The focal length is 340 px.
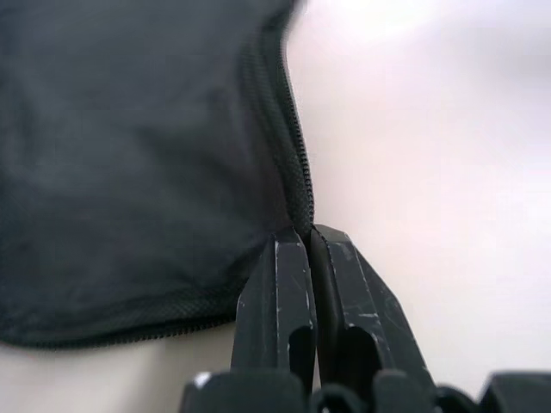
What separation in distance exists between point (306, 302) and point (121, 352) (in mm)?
67

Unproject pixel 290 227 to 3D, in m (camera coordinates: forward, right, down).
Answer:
(0.086, 0.003, 0.005)

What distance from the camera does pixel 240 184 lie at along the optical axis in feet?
0.40

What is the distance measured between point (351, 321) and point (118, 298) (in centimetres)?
7.7

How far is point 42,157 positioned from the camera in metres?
0.14

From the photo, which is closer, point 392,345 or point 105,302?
point 392,345

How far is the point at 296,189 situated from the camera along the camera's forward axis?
10.6 centimetres

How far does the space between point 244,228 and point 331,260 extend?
45 millimetres

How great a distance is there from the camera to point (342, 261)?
0.07 metres

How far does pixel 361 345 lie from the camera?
61mm

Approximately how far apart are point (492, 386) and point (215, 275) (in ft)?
0.24

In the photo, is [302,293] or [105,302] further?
[105,302]

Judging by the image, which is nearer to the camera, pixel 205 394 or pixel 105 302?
pixel 205 394

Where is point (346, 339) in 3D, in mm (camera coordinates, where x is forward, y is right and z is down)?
(62, 13, 24)

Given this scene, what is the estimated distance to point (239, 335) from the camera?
0.06m

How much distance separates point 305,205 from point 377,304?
4.2 cm

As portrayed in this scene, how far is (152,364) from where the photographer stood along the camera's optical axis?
0.318 feet

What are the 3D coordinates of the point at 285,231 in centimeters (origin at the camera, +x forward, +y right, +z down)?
(8.4, 0.2, 0.6)

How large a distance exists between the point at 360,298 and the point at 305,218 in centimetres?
3.5

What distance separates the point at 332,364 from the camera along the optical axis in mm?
65

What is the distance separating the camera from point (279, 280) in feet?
0.22
